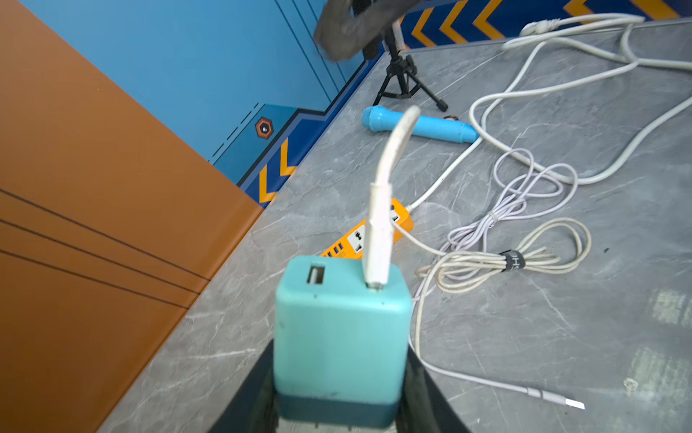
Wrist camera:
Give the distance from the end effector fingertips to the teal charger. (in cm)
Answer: It's 3.4 cm.
